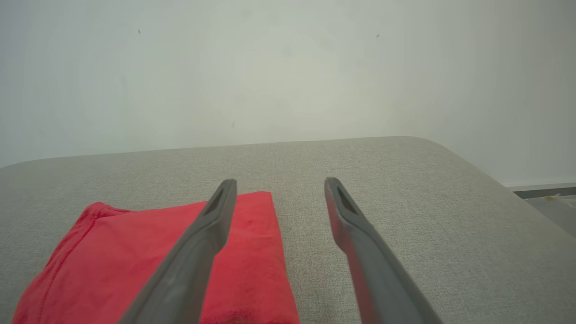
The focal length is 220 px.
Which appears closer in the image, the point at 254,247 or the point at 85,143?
the point at 254,247

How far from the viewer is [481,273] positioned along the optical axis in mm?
205

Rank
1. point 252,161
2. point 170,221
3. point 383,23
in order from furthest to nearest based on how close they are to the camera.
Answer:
1. point 383,23
2. point 252,161
3. point 170,221

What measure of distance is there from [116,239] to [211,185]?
5.61 inches

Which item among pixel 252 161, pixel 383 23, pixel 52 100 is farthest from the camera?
pixel 52 100

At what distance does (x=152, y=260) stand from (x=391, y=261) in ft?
0.683

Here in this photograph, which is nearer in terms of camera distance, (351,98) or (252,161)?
(252,161)

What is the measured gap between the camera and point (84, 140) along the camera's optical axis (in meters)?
0.638

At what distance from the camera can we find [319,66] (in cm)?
56.2

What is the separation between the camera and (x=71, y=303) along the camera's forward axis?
170 millimetres

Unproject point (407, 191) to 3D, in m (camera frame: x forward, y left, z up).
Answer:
(0.310, -0.166, -0.017)

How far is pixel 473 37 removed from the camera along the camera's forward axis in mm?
534

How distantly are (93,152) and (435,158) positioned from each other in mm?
909

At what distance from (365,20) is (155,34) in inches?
19.74

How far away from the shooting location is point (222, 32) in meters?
0.520

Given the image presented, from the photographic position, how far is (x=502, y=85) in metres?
0.594

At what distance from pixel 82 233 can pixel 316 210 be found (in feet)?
0.853

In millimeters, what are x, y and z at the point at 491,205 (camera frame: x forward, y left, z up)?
(286, -269, -36)

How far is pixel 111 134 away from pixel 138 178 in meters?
0.408

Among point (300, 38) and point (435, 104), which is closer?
point (300, 38)

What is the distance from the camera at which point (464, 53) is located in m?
0.553

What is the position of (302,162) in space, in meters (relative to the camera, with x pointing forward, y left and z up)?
(0.392, -0.024, 0.030)

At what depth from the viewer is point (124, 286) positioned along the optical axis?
0.591 ft
